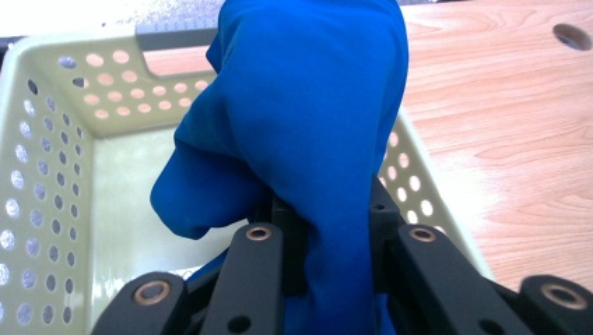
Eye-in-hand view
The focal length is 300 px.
Find how much deeper the basket at pixel (42, 173) is than the point at (347, 129) in this image. Use a full sentence. With the point at (347, 129) set to zero depth, the basket at pixel (42, 173) sits at 9.5 cm.
Find how much deeper the point at (494, 218) is than the point at (51, 278) in this image. Use a full sentence. With the point at (51, 278) set to zero depth, the point at (494, 218) sits at 8.6 cm.
Find how much deeper the point at (104, 81) is than the point at (400, 264) in this image. Use a full sentence. With the point at (400, 264) set to zero depth, the point at (104, 81) sits at 13.1 cm.
Find how much deeper the point at (28, 277) is than the point at (309, 208) in this image. Use a full sentence. With the point at (309, 208) set to zero depth, the point at (28, 277) sits at 7.0 cm.
How far would I have to move to get from the basket at pixel (42, 173) to the point at (347, 129) in a straight line? Use a full sentence. The distance from the basket at pixel (42, 173) to the point at (347, 129) is 17.8 cm.
How long would a straight line from the point at (51, 278) to the point at (400, 264) be? Reply in plain English. Straight-line distance, the point at (51, 278) to the point at (400, 264): 17.7 cm.
